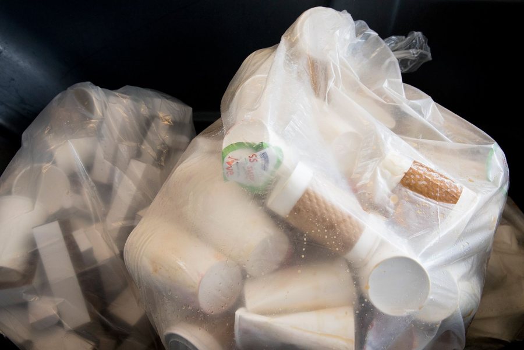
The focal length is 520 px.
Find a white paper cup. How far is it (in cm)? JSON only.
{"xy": [229, 217], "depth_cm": 50.7}
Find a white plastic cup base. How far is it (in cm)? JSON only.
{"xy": [398, 286], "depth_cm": 46.8}
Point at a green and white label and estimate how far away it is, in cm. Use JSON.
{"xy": [251, 164], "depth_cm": 48.3}
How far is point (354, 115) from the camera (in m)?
0.567
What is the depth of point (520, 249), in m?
0.710
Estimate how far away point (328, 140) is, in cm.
55.8
